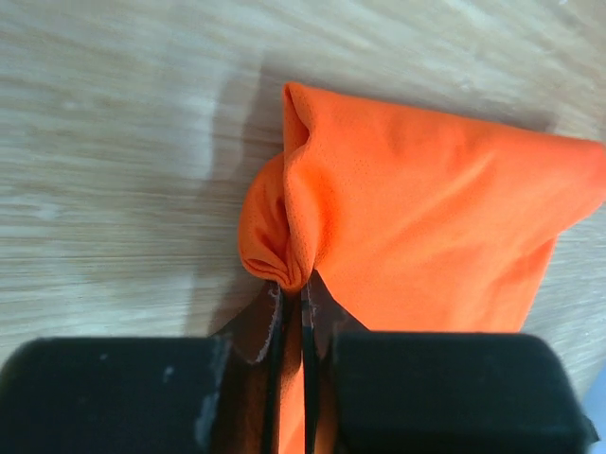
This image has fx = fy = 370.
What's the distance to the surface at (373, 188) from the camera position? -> That's 6 in.
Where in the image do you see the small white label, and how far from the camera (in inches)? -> No small white label in view, so I can't say.
